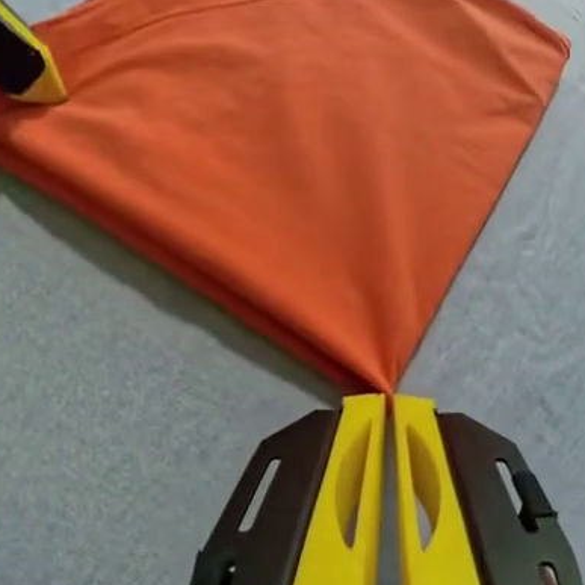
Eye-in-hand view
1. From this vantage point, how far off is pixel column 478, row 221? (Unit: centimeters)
33.6 centimeters
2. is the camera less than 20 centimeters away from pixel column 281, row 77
no
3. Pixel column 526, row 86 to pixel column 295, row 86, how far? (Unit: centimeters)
27.9 centimeters
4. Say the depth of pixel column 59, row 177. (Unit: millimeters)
284 millimeters
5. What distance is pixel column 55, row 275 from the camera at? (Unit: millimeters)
276 millimeters
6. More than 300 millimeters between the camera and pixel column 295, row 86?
yes
